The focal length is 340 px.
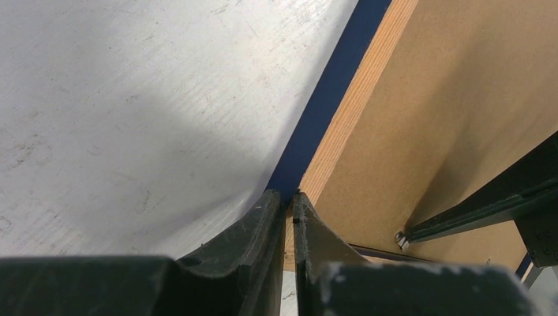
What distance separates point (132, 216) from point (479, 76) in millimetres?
220

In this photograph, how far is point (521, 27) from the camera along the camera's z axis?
0.23 m

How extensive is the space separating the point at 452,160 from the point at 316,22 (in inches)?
5.96

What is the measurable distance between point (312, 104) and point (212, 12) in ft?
0.20

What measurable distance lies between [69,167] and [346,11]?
0.413 ft

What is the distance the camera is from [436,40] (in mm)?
181

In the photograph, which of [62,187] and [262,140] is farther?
[262,140]

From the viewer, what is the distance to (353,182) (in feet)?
0.60

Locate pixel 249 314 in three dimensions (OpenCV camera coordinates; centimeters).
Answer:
(-0.6, 3.1, 6.8)

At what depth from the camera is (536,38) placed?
24.2 cm

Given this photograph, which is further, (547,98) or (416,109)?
(547,98)

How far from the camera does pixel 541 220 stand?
0.20 m

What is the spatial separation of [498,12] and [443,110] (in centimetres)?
7.1

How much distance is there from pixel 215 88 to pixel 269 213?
53mm

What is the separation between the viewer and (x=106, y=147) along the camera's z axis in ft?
0.39

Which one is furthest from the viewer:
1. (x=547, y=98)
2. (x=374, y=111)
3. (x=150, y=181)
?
(x=547, y=98)

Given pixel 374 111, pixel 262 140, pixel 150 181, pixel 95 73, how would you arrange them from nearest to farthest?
pixel 95 73 < pixel 150 181 < pixel 262 140 < pixel 374 111

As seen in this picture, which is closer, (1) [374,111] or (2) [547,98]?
(1) [374,111]

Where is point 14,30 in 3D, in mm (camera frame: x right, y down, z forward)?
(-72, -35, 96)

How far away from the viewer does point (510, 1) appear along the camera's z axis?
20.7 centimetres

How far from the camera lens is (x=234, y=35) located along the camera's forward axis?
12.9 cm

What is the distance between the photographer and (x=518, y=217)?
216mm

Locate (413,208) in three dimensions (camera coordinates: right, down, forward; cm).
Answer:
(9.1, 3.4, 22.5)
